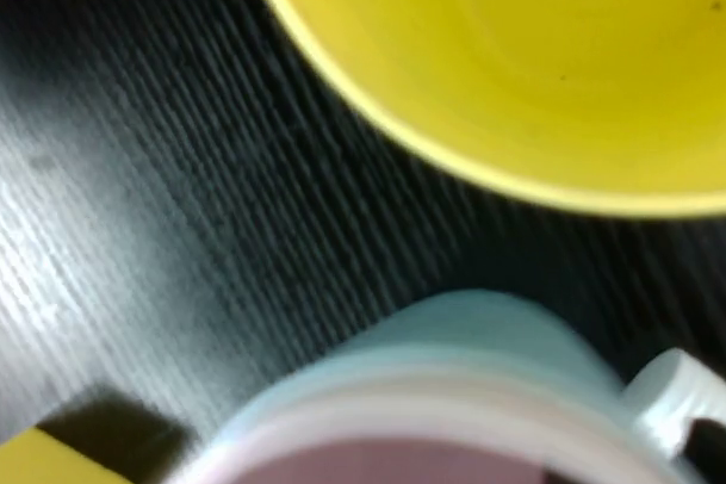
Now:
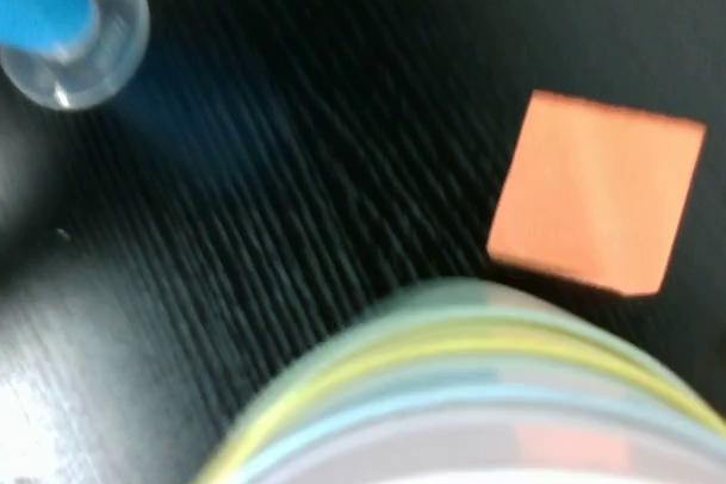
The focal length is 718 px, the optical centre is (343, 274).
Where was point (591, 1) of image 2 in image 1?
out of view
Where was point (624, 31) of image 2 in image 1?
out of view
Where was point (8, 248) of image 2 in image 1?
out of view
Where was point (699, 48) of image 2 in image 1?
out of view
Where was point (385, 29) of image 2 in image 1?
out of view
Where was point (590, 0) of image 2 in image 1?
out of view
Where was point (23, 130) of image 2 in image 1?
out of view
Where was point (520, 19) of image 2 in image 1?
out of view
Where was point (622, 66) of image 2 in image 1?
out of view
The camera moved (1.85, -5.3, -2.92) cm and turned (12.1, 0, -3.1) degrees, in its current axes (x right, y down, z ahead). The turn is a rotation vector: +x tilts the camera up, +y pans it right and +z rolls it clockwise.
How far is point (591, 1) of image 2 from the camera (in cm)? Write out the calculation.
In image 1: out of view, so can't triangulate
Depth ≈ 20.2 cm
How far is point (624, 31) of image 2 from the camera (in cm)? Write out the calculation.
In image 1: out of view, so can't triangulate
Depth ≈ 20.0 cm
